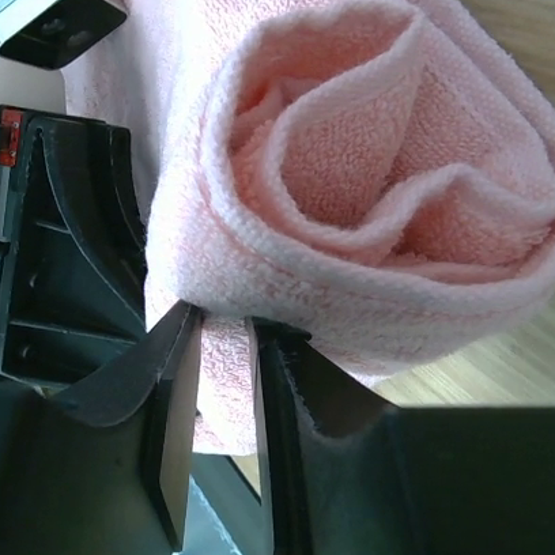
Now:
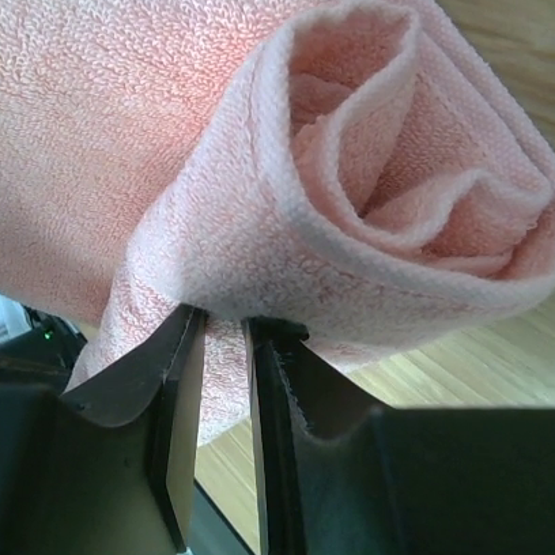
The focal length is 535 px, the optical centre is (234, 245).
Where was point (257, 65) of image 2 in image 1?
moved
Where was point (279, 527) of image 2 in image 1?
on the gripper
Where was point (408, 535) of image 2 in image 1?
on the gripper
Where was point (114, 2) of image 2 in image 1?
out of view
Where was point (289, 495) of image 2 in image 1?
on the gripper
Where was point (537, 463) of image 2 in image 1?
on the gripper
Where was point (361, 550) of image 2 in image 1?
on the gripper
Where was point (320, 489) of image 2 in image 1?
on the gripper
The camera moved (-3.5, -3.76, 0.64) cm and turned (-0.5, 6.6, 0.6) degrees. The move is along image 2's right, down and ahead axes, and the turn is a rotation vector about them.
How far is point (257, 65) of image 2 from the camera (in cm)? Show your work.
Same point in image 1: it moved, so can't triangulate
Depth by eye ≈ 10.0 cm
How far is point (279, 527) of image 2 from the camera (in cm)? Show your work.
Same point in image 1: it moves with the camera, so can't triangulate
Depth by eye ≈ 7.1 cm
